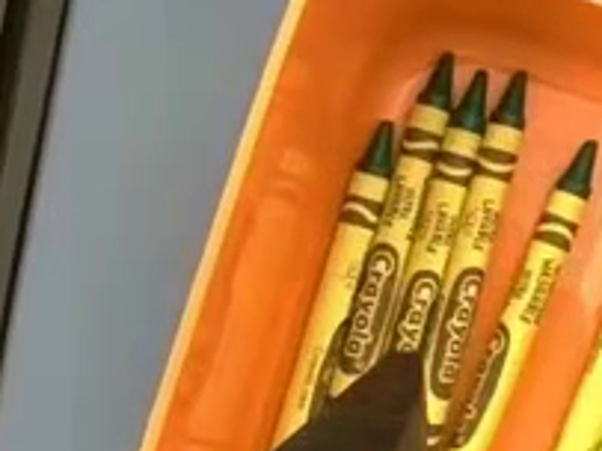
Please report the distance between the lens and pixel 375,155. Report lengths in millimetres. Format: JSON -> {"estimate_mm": 209}
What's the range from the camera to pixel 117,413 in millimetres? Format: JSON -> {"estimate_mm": 230}
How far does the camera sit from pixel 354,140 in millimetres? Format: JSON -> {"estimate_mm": 210}
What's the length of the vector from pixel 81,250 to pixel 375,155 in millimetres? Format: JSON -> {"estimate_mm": 73}
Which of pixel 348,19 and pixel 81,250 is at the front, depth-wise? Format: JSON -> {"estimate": "pixel 348,19"}
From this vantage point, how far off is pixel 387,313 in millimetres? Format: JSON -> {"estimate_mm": 209}
